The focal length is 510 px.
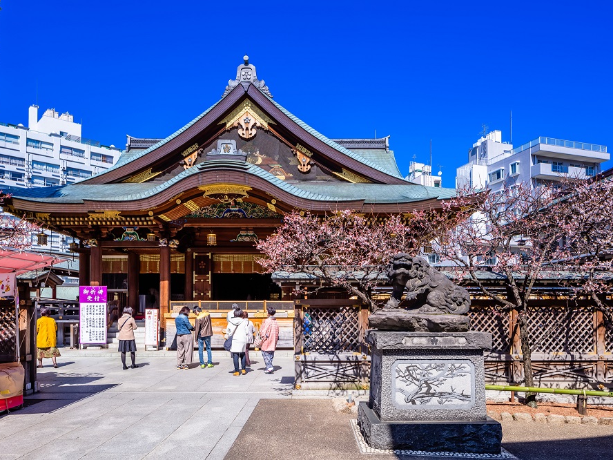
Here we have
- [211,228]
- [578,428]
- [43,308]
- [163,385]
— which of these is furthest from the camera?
[211,228]

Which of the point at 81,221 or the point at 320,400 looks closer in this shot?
the point at 320,400

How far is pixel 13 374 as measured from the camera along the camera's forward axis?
844 centimetres

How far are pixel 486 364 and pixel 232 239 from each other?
13.9m

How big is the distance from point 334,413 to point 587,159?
4825 cm

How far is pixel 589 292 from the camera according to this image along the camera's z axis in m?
9.99

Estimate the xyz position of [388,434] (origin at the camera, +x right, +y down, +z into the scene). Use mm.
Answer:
(963, 2389, 5895)

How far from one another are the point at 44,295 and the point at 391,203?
31.3m

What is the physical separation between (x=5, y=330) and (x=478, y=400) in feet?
27.5

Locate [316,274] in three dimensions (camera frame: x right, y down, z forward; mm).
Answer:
(212, 940, 10694)

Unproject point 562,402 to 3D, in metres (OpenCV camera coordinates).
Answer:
(4.77, 3.21, 9.37)

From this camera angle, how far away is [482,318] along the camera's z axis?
9.97 m

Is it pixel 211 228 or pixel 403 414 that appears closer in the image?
pixel 403 414

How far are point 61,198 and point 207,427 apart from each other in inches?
561

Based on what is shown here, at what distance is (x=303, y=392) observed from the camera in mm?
9509

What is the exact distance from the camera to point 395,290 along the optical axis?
6.88m

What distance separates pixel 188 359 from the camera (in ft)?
44.0

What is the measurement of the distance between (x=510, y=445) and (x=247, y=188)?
1297 centimetres

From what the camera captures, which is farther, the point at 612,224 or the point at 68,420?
the point at 612,224

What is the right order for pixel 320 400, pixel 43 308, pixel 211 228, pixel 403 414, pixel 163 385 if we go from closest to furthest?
pixel 403 414 → pixel 320 400 → pixel 163 385 → pixel 43 308 → pixel 211 228

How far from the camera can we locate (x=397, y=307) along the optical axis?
680 cm

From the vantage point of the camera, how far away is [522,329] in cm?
914

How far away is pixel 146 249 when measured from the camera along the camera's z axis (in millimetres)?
21601
